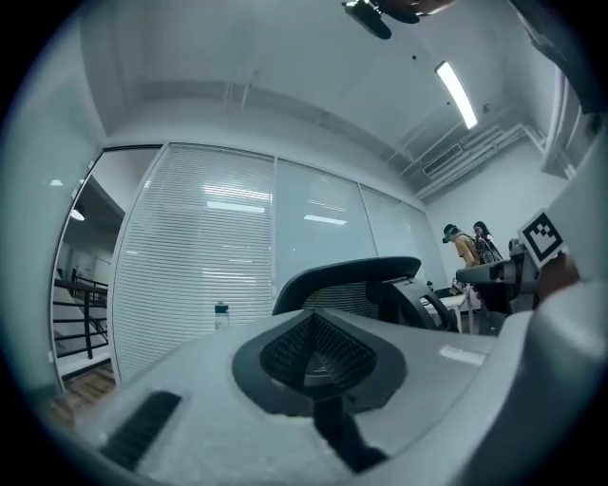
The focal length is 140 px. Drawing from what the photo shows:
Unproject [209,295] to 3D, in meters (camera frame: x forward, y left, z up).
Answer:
(0.714, 0.561, -0.316)

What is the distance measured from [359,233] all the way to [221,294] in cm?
126.5

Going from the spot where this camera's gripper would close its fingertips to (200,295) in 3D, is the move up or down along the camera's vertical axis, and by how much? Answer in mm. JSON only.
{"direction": "down", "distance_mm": 261}

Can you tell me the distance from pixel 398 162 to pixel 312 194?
2.568 m

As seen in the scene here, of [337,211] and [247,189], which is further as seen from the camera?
[337,211]

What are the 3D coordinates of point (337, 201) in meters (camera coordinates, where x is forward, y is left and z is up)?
(1.400, -0.321, 0.404)

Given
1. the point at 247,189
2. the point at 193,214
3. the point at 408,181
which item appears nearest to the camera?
the point at 193,214

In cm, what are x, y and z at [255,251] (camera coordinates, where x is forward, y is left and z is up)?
(91.6, 33.7, -6.3)

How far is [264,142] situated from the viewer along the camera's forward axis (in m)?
1.276

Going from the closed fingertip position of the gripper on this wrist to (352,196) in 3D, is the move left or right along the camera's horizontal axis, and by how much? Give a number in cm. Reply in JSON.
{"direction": "right", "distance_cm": 52.5}

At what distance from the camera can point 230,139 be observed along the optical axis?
3.683ft

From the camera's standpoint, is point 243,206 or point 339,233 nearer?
point 243,206

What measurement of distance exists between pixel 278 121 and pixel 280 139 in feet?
1.331

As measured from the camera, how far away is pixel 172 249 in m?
0.697

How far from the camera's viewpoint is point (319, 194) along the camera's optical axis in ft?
4.383

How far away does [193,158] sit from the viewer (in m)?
0.928

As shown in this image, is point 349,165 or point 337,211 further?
point 349,165

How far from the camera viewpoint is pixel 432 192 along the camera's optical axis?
235.0 cm

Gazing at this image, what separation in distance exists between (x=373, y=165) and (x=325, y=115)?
1.122 m

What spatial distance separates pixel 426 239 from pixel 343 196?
73.36 inches

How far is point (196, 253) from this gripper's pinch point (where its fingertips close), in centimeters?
94.1

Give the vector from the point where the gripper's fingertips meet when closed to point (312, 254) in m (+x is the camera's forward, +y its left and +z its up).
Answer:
(0.970, -0.038, -0.048)

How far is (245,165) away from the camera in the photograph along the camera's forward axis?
3.645ft

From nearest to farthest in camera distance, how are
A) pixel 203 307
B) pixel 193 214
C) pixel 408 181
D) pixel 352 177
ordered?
1. pixel 203 307
2. pixel 193 214
3. pixel 352 177
4. pixel 408 181

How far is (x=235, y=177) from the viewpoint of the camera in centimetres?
103.5

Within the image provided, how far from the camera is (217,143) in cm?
103.0

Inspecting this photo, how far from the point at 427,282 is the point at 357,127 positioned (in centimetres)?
261.2
